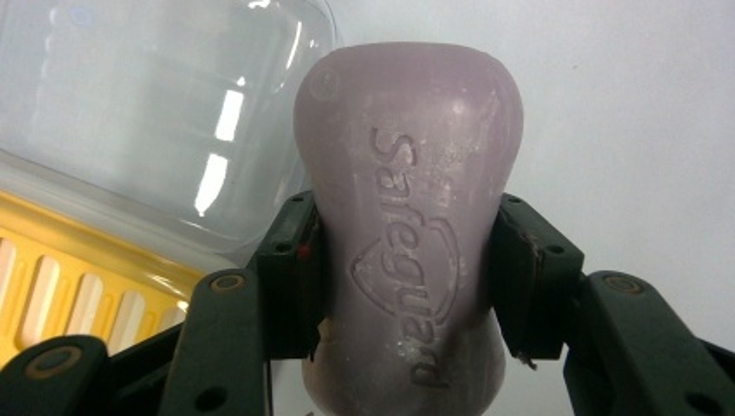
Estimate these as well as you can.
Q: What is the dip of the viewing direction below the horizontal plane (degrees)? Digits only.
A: 81
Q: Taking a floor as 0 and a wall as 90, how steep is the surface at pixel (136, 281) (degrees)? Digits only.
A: 11
